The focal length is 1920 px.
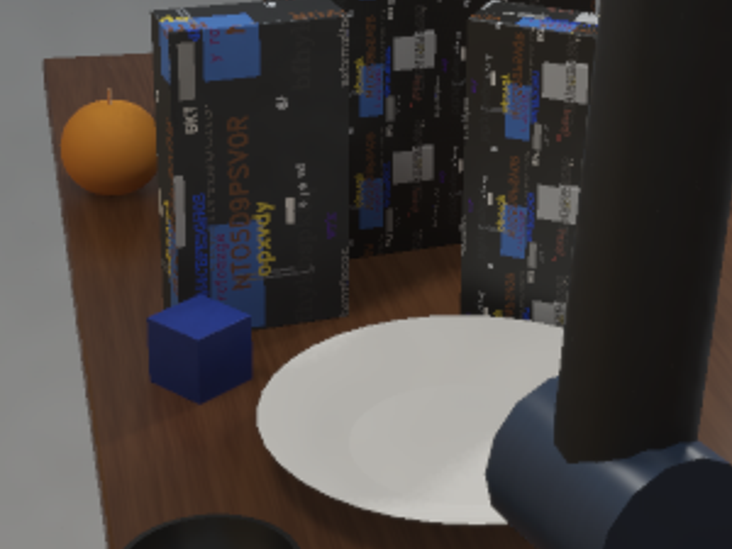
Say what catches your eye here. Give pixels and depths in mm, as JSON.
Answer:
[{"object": "box", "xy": [254, 157], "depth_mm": 1069}, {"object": "cube", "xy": [198, 350], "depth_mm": 1021}]

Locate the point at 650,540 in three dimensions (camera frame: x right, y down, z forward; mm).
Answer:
(105, 99, 708)

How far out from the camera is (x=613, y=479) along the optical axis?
0.704 metres

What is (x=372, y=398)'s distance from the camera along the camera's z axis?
1030mm

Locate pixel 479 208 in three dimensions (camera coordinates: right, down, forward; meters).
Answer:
(0.064, -0.037, 1.072)

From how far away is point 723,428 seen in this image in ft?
3.315

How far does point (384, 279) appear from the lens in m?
1.178

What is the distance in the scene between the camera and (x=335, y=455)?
973mm

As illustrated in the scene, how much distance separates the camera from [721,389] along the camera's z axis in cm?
104.9

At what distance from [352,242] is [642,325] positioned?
0.524 meters

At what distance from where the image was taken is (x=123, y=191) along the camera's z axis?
1.279 metres

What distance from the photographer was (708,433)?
3.300 ft
